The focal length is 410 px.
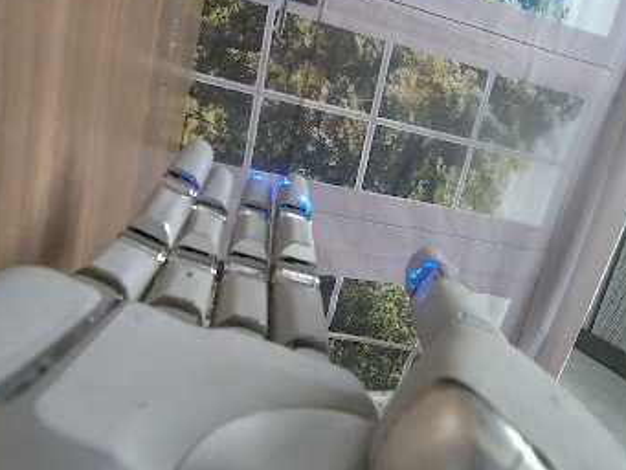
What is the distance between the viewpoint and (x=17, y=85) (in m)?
0.116

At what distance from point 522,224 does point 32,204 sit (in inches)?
33.38

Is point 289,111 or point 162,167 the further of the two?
point 289,111

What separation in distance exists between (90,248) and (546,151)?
2.641 feet

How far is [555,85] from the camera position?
2.453 ft

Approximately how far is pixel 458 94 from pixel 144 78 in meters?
0.583

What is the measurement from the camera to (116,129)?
0.239 m

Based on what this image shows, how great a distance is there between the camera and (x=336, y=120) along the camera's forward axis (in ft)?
2.253

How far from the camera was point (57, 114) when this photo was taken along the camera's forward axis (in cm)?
14.9

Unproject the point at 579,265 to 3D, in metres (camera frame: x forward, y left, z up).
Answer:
(0.847, -0.542, -0.057)

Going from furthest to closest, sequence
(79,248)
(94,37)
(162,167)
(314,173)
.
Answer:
(314,173)
(162,167)
(79,248)
(94,37)

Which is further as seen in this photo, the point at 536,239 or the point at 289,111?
the point at 536,239

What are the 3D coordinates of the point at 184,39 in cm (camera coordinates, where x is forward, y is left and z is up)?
(45.8, 14.5, 20.3)

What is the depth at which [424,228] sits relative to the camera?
0.776 m

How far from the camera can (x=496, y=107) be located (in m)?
0.739

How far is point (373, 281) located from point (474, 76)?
38.0 cm

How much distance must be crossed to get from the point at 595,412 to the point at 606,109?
76.8cm

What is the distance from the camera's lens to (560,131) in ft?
2.546

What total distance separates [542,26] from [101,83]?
0.766 m

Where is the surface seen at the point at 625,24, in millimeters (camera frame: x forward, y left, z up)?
(739, -556, 347)

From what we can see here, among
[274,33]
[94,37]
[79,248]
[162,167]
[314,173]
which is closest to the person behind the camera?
[94,37]

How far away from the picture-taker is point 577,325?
887 millimetres

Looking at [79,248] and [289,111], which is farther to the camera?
[289,111]
